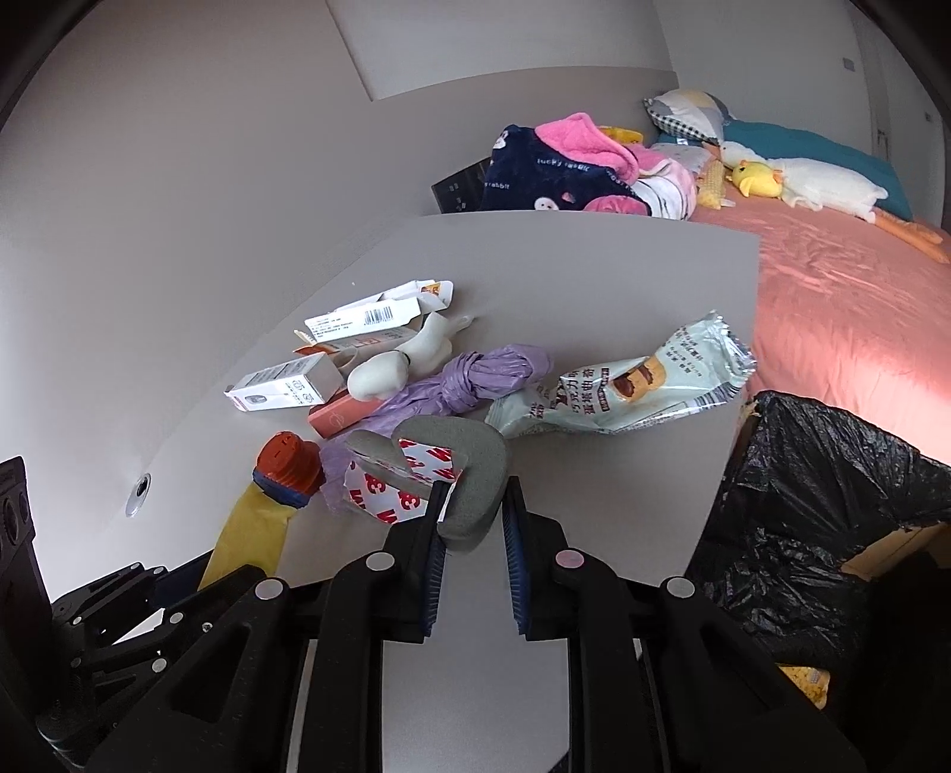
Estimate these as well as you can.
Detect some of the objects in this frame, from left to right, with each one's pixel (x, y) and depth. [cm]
1. white cardboard box: [314, 379], 22.6 cm
2. white cardboard box: [351, 321], 26.9 cm
3. white plastic object: [383, 376], 19.3 cm
4. white plush toy: [385, 374], 19.3 cm
5. purple plastic bag: [468, 379], 18.5 cm
6. pillow: [694, 159], 96.1 cm
7. snack wrapper: [702, 365], 14.4 cm

